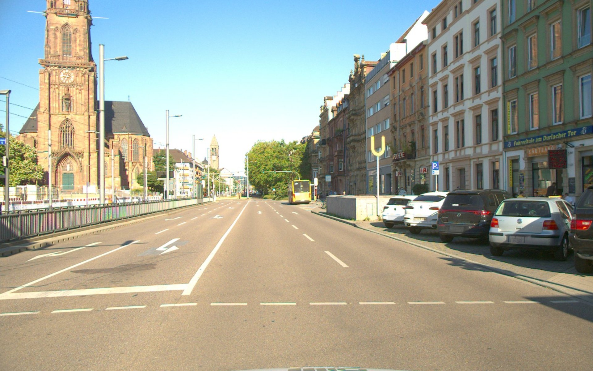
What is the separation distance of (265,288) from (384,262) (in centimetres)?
404

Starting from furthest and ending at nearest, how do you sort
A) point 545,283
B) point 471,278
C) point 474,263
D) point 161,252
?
point 161,252, point 474,263, point 471,278, point 545,283

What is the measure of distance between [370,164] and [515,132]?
39.5m

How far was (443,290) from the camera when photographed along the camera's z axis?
8039 mm

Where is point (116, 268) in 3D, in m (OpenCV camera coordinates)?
(-3.93, 1.74, 10.62)

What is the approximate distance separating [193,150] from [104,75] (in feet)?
131

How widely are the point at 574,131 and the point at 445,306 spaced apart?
23.2 m

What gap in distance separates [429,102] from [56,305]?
44398 millimetres

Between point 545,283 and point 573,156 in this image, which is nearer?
point 545,283

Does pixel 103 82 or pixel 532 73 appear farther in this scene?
pixel 532 73

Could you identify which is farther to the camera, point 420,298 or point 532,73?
point 532,73

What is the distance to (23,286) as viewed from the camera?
8.87 metres

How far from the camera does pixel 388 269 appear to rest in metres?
10.2

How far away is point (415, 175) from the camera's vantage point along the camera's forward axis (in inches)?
2042

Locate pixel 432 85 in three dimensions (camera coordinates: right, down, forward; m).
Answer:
(12.21, -8.59, 46.51)

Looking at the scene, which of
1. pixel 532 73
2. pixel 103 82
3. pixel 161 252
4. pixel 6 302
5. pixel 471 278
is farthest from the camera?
pixel 532 73

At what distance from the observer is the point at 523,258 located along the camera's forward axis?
11961 mm

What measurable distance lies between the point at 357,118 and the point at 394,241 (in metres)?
64.4

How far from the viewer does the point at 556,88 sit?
1114 inches

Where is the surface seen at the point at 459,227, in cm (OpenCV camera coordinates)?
(481, 129, 1522)

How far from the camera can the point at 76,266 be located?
11.4 metres

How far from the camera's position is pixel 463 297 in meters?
7.52

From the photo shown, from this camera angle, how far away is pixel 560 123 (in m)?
27.7
